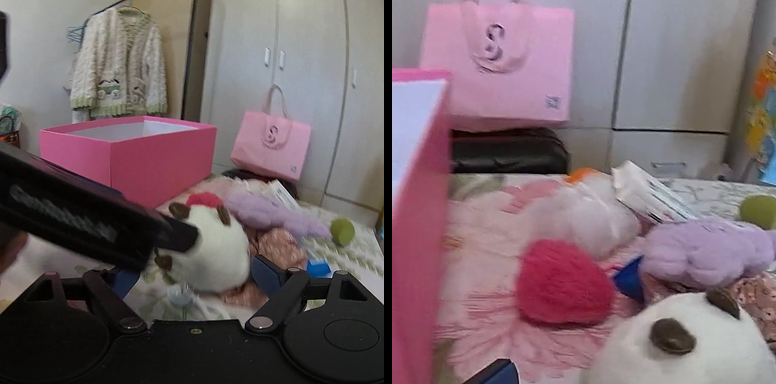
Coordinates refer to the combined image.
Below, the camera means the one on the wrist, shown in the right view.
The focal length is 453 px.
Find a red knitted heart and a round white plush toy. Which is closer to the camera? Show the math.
Red knitted heart: pixel (563, 283), depth: about 25.2 cm
Round white plush toy: pixel (682, 377), depth: about 16.6 cm
Compare the depths: 16.6 < 25.2
Closer: round white plush toy
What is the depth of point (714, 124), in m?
1.201
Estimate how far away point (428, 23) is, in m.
0.747
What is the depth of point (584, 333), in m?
0.263
